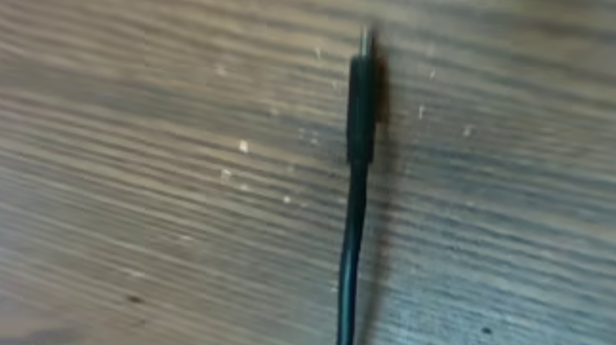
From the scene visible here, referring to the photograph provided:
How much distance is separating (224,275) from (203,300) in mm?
13

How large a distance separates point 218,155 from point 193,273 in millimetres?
41

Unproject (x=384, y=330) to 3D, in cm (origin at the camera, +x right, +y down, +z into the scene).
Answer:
(2.3, 4.6, 18.0)

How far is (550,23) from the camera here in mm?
142

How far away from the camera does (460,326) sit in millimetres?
170

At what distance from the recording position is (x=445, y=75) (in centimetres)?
15.6

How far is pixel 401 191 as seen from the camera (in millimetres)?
168

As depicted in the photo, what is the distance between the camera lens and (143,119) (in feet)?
0.646

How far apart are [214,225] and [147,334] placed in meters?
0.050

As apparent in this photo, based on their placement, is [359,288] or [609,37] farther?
[359,288]

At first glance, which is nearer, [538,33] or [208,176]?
[538,33]

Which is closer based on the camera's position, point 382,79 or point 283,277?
point 382,79

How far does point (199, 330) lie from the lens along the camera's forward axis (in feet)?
0.681

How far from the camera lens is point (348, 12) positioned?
0.533 ft

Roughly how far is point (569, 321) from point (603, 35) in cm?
7.5

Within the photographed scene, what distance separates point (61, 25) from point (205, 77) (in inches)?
2.06

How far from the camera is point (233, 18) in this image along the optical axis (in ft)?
0.579

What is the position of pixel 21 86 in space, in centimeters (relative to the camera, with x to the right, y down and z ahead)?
(-9.2, -2.8, 21.4)

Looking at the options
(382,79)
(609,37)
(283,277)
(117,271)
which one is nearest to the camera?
(609,37)

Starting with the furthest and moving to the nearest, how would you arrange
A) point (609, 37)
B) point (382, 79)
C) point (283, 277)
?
point (283, 277)
point (382, 79)
point (609, 37)

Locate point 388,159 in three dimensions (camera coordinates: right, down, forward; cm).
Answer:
(2.2, -0.4, 16.7)

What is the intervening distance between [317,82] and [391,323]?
72 mm

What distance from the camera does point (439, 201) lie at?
16.4 centimetres
